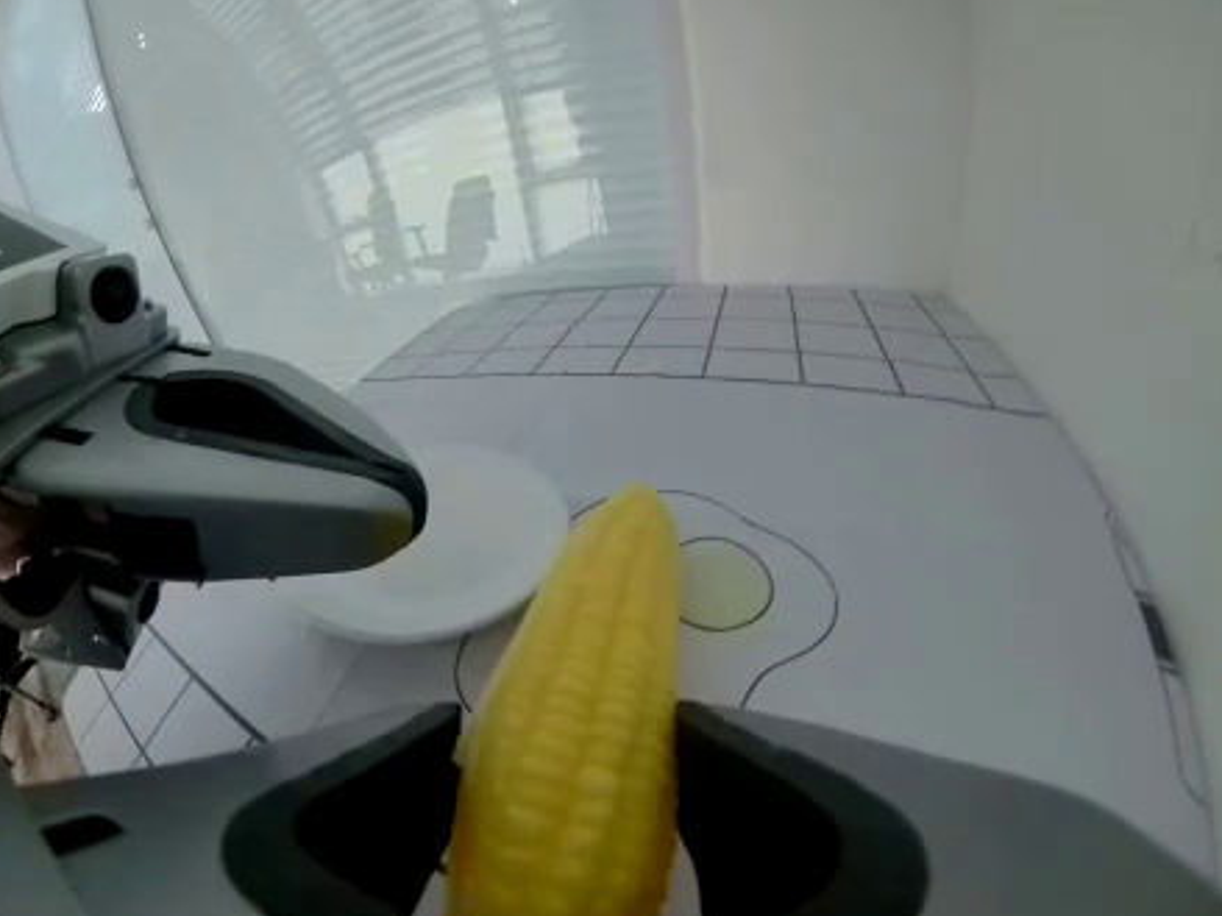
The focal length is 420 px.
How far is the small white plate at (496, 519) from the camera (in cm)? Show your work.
Physical size ≈ 11.8 cm
Edges: (351, 639), (534, 467)
Size in pixels = √((534 − 351)² + (639 − 467)²) = 251 px
Distance from the camera = focal length × physical size ÷ size in pixels = 420 × 11.8 ÷ 251 = 19.7 cm
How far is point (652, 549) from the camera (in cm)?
12.1
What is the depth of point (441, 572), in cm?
18.9
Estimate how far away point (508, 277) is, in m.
0.524
